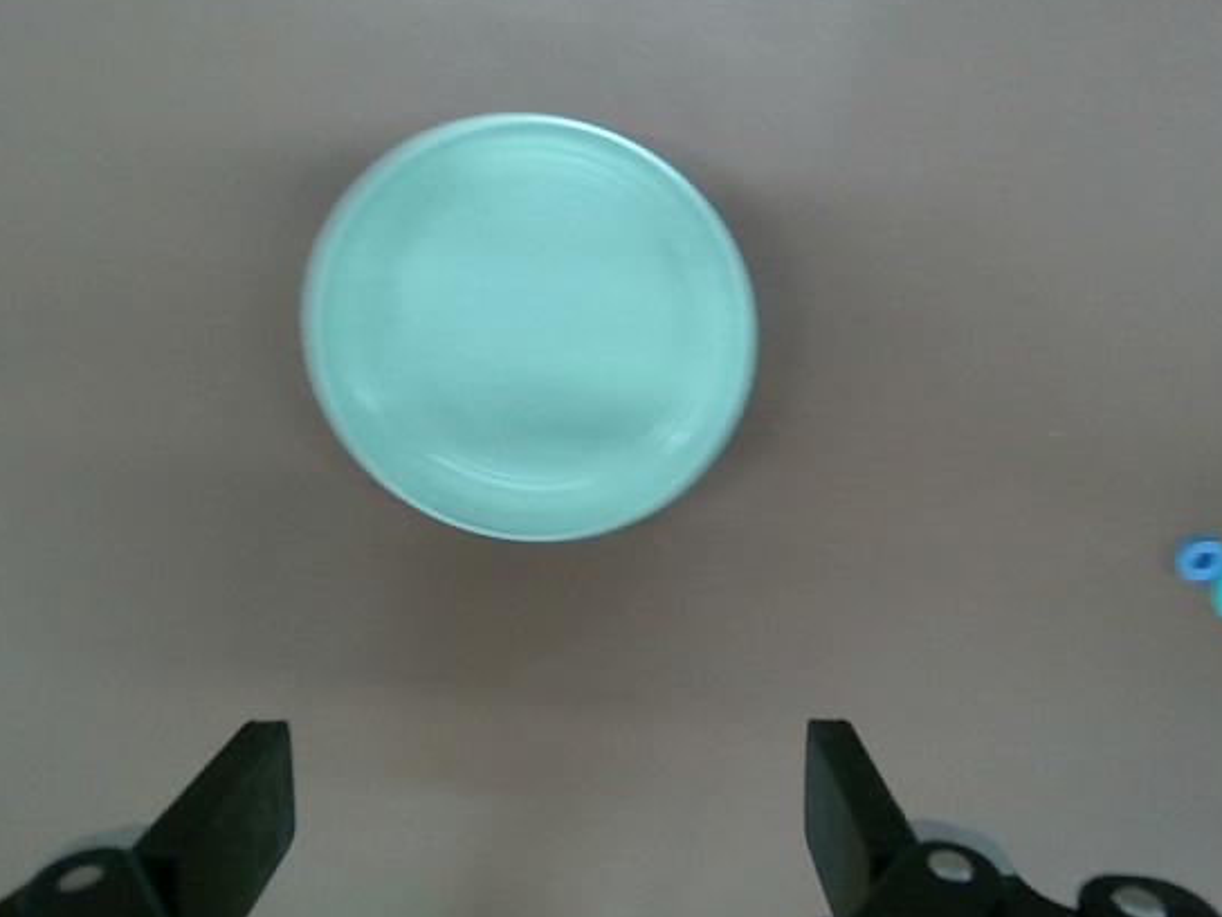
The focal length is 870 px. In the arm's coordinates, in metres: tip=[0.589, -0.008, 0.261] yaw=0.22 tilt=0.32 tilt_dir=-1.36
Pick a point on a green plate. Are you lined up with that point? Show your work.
Green plate: pixel (529, 329)
Where the gripper would land: (582, 318)
Gap right in the image ≈ -0.025 m
Gap up in the image ≈ -0.006 m
Image right, in the arm's axes = (cos(yaw), sin(yaw)) = (cos(0.22), sin(0.22)) = (0.976, 0.218)
Image up, in the arm's axes = (-sin(yaw), cos(yaw)) = (-0.218, 0.976)
Move = gap right · image right + gap up · image up = -0.025 · (0.976, 0.218) + (-0.006) · (-0.218, 0.976) = (-0.023, -0.011) m
New position = tip + move = (0.589, -0.008) + (-0.023, -0.011) = (0.566, -0.019) m
Length of the move = √((-0.023)² + (-0.011)²) = 0.025 m
Lined up (within 0.02 m)? 0.025 ≥ 0.02, so no
